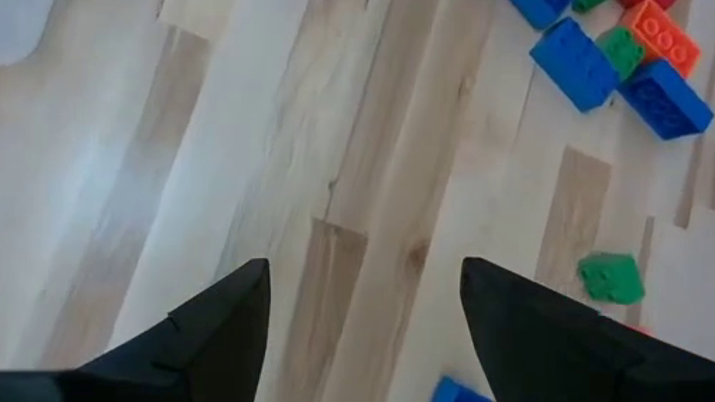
Where, right or left, would the orange block at pixel x=664, y=40 be in a left-right mirrored copy of the picture?
Left
To centre the orange block at pixel x=664, y=40 in the photo, should the camera be panned right or left?
Right
